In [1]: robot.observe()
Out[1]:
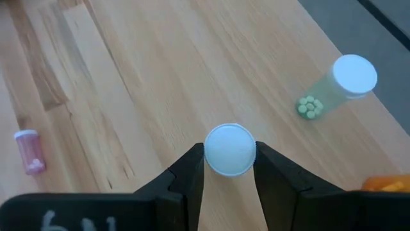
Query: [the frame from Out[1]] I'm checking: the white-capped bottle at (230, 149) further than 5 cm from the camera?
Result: yes
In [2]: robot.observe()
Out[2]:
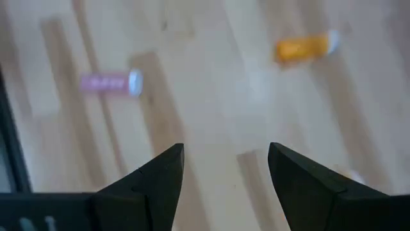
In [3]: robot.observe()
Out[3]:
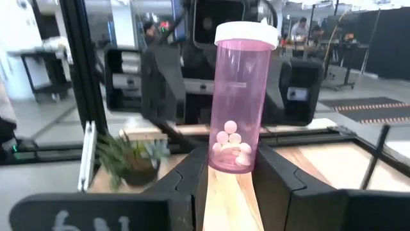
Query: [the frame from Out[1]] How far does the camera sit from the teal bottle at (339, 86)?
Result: 12.4 cm
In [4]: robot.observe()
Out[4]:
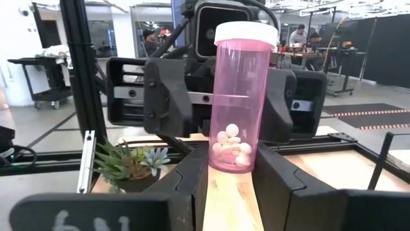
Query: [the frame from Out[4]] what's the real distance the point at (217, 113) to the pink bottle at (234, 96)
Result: 1.1 cm
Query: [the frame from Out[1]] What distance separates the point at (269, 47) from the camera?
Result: 19.9 cm
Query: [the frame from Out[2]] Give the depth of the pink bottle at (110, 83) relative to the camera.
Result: 22.9 cm
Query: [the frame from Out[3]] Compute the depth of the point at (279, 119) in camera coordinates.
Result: 12.3 cm
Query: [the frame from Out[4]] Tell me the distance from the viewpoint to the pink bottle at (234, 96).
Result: 9.1 cm
